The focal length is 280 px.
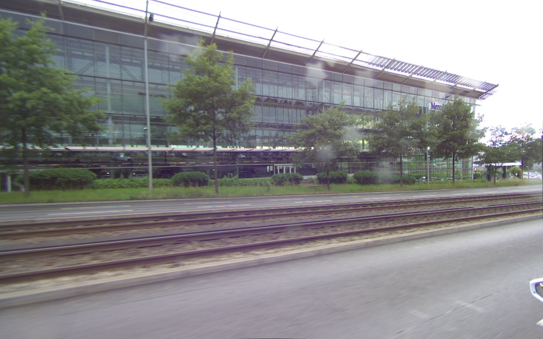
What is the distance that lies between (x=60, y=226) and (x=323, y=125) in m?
23.0

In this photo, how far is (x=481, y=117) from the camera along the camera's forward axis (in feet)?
128

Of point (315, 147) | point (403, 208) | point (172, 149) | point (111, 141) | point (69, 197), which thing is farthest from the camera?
point (172, 149)

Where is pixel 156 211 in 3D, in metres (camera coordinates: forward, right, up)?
(10.31, -4.32, -1.43)

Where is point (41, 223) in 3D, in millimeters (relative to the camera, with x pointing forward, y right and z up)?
(7922, -6592, -1410)

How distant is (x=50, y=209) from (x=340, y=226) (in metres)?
12.6

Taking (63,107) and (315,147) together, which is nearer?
(63,107)

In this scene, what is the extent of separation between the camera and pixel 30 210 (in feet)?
39.7

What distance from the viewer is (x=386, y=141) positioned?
110 ft

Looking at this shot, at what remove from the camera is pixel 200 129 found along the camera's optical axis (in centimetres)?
1986

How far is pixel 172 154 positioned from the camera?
50.8m

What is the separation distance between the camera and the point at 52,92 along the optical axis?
1511cm

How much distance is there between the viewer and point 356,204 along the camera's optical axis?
14.1m

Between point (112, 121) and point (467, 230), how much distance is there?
33.3 metres

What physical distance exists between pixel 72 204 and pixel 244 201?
938 centimetres

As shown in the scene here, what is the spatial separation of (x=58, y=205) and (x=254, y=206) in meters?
10.6

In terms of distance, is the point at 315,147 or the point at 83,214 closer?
the point at 83,214

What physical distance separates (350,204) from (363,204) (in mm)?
1686

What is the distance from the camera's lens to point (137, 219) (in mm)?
9087

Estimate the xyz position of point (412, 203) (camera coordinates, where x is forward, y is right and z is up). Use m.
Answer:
(14.15, 7.07, -1.56)

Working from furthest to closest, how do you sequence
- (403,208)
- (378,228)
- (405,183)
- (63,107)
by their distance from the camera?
(405,183)
(63,107)
(403,208)
(378,228)

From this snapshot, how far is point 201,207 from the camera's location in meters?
12.6

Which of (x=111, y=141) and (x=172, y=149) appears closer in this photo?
(x=111, y=141)
